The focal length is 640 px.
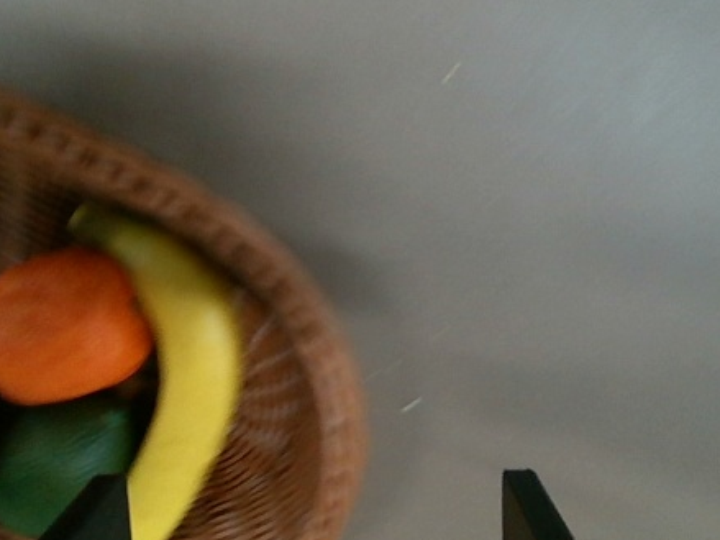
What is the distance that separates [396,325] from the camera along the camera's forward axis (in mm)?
342

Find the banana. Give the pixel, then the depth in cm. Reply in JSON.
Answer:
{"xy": [182, 381], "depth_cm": 29.1}

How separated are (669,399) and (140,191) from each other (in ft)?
0.958

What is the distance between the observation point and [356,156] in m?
0.317

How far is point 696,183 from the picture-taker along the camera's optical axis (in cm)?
31.2

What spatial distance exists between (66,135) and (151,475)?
0.536ft

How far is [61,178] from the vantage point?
1.020 ft

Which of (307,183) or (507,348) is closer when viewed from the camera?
(307,183)

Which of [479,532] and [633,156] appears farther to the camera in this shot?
[479,532]

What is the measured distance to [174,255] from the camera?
11.23 inches

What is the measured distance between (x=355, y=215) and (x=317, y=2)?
0.105 metres

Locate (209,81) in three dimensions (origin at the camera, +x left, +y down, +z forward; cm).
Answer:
(7.4, -9.3, 30.9)

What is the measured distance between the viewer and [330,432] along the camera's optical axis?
28.2 cm

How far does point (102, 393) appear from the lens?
311 mm

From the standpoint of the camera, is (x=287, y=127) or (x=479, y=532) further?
(x=479, y=532)

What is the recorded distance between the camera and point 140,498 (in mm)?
307

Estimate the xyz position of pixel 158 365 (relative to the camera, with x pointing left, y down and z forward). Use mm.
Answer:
(101, 48, 320)

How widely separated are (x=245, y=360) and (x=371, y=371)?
0.225 feet
